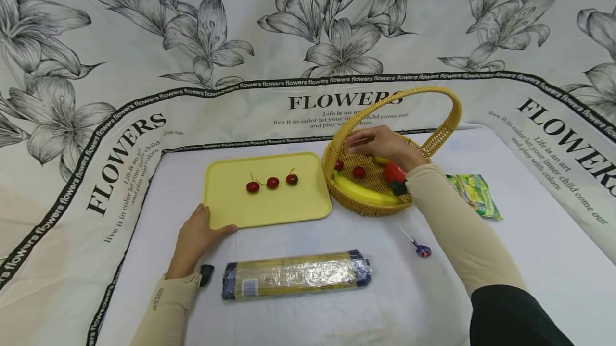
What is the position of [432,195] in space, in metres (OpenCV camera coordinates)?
(0.213, 0.040, 0.371)

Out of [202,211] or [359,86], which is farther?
[359,86]

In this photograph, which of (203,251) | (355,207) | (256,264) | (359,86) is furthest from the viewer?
(359,86)

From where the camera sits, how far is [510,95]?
0.627 meters

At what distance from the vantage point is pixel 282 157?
2.065ft

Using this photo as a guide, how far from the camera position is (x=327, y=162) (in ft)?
1.589

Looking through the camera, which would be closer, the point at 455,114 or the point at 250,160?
the point at 455,114

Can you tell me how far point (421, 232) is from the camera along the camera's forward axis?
506mm

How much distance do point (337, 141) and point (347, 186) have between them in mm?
162

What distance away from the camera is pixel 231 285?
1.425 feet

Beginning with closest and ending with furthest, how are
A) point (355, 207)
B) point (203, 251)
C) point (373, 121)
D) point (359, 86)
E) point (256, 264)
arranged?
point (203, 251) → point (256, 264) → point (355, 207) → point (359, 86) → point (373, 121)

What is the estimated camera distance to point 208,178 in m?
0.600

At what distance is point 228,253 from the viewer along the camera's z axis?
49.8 centimetres

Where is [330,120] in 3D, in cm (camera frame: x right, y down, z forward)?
(9.1, -16.6, 65.7)

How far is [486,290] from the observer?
28.8 centimetres

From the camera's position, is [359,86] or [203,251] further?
[359,86]

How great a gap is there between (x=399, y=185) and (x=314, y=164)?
22.5 cm

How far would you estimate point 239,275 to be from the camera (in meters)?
0.446

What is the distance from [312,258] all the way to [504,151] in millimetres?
654

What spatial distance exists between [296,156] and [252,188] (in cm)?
15.0

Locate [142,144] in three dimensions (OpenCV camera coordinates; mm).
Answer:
(-390, -79, 579)

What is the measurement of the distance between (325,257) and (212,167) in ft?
1.247

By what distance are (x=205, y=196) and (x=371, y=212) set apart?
39.6 centimetres
